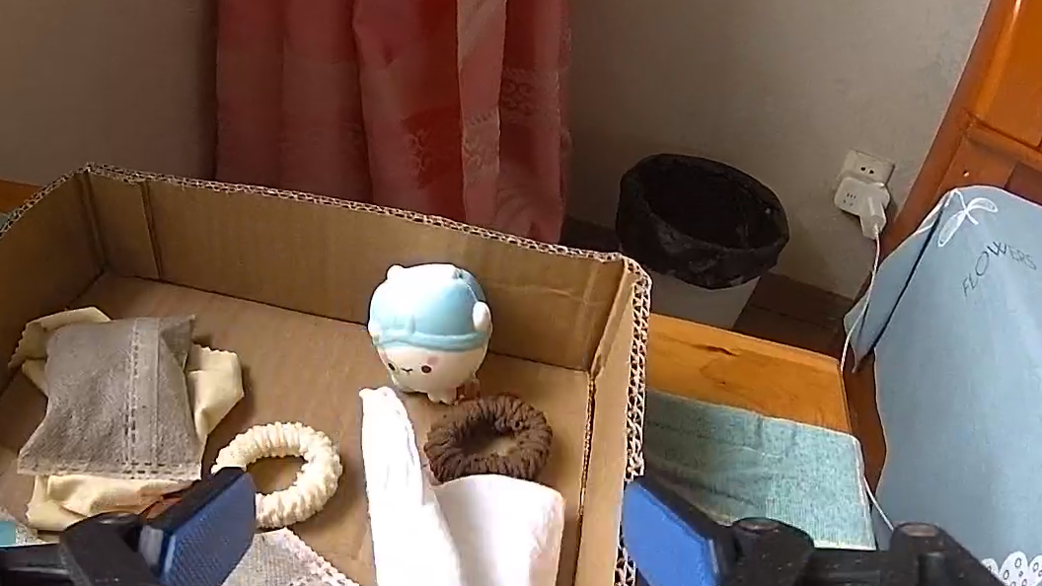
**If the centre marker had to be moved to sit on the cardboard box seen at (276, 275), should the marker go right or left?**
Left.

**Suppose the left side of the image were blacked out. Would the part of the cardboard box seen at (276, 275) be hidden?**
Yes.

**After a quarter turn clockwise of the image, which of the blue-capped plush toy or the brown scrunchie lies closer to the left edge?**
The brown scrunchie.

